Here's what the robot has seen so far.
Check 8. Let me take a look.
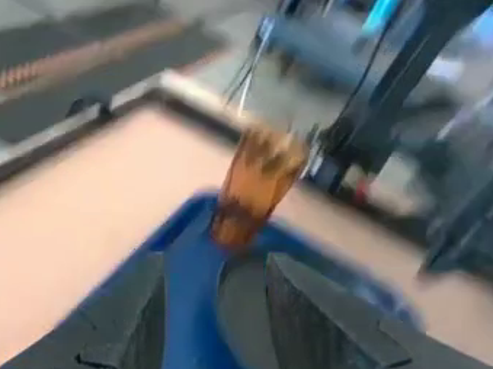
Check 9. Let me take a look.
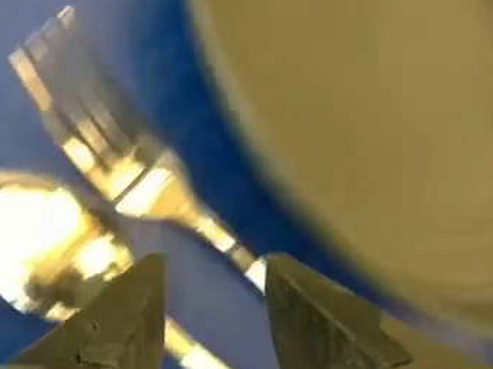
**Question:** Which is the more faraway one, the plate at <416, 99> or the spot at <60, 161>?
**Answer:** the plate at <416, 99>

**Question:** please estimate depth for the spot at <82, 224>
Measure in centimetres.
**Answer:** 13 cm

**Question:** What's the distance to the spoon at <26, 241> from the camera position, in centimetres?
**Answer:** 12 cm

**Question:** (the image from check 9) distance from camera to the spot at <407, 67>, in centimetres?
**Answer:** 22 cm

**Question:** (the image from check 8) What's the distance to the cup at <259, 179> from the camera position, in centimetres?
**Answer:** 57 cm

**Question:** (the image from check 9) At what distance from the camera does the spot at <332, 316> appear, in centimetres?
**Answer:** 7 cm

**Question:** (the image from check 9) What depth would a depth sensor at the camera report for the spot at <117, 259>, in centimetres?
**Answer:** 14 cm

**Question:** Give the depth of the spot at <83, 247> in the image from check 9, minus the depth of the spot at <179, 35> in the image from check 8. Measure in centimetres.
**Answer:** -371 cm

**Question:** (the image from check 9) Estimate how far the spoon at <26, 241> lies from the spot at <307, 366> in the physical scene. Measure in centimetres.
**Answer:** 8 cm

